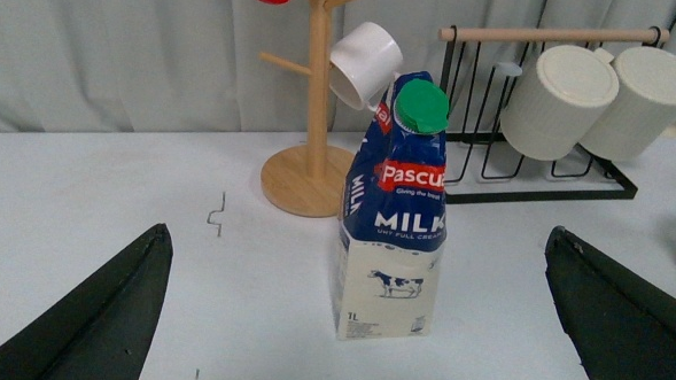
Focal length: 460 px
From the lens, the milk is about 28.1 centimeters away.
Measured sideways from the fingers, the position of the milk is 4.2 centimeters to the right.
